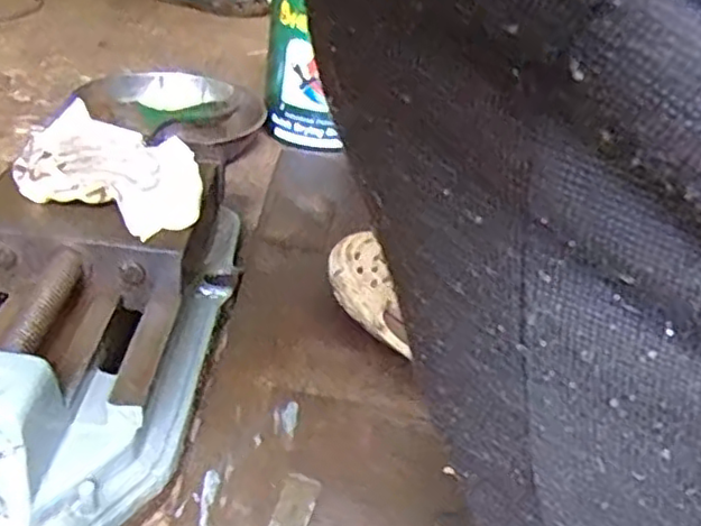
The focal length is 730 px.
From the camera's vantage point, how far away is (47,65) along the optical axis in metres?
1.203

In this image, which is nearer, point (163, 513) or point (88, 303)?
point (163, 513)

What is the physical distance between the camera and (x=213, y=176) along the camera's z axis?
661 millimetres

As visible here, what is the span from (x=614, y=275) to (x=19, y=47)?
130.3 cm

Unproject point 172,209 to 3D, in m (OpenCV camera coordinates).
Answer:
(-0.143, -0.042, 0.572)

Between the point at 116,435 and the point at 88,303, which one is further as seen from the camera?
the point at 88,303

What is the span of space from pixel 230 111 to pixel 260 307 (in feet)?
1.470

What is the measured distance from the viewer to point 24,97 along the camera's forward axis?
108.3cm

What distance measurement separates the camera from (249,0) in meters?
1.546

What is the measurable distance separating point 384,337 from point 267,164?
1.336 feet

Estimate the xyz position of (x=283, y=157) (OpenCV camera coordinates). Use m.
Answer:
(-0.094, -0.139, 0.983)

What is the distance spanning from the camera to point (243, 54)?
1.355 m

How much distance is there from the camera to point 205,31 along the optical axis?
4.630ft

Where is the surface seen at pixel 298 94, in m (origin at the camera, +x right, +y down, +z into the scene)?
(-0.073, -0.221, 0.985)

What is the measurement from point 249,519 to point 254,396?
121 millimetres

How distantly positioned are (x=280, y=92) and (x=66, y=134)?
410 mm

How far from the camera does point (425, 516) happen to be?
0.505m

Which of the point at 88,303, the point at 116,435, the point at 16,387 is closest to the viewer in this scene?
the point at 16,387

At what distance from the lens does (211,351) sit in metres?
0.603

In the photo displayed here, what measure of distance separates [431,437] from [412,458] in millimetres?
28

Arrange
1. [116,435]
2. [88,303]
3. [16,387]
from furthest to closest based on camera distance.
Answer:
[88,303] → [116,435] → [16,387]

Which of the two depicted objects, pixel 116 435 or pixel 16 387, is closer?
pixel 16 387

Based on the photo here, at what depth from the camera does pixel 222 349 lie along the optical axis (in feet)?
2.005
